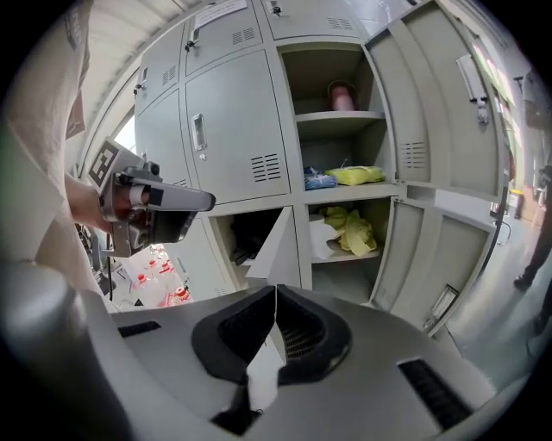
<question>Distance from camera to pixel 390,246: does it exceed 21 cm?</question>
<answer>Yes</answer>
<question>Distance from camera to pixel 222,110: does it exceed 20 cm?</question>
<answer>Yes</answer>
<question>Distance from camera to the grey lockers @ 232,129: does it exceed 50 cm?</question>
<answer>No</answer>
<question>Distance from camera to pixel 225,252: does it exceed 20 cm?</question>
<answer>Yes</answer>
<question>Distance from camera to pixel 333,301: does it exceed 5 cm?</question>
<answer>Yes</answer>
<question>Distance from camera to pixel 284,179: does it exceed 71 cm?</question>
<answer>No</answer>
